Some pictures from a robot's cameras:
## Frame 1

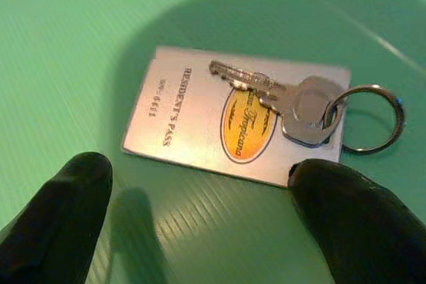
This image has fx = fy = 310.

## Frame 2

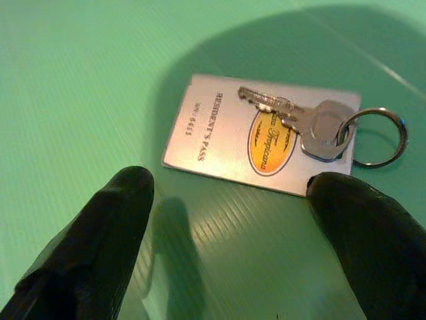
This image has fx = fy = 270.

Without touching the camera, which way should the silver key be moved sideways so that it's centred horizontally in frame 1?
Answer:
left
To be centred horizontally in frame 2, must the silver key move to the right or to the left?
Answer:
left
